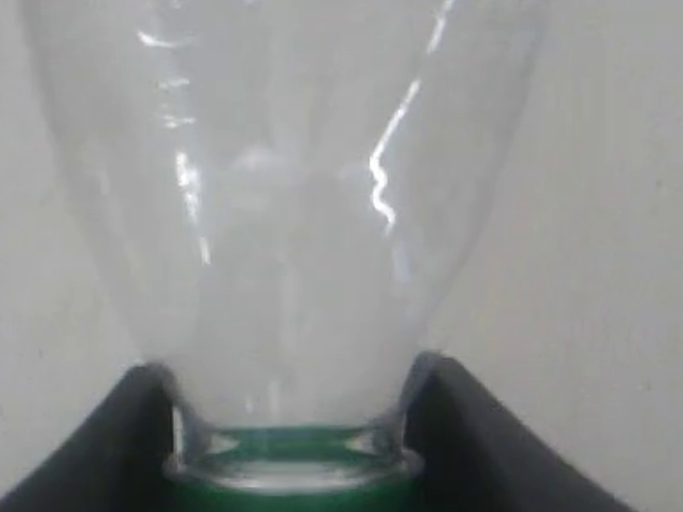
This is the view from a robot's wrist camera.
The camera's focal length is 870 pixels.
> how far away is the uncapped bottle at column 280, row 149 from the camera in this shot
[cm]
24.5 cm
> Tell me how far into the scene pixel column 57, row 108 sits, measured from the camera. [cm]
25.1 cm
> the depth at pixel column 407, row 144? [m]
0.247 m
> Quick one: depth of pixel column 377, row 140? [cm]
24.7 cm
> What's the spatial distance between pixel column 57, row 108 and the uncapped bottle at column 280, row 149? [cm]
6.7 cm
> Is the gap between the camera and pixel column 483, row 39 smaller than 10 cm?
no
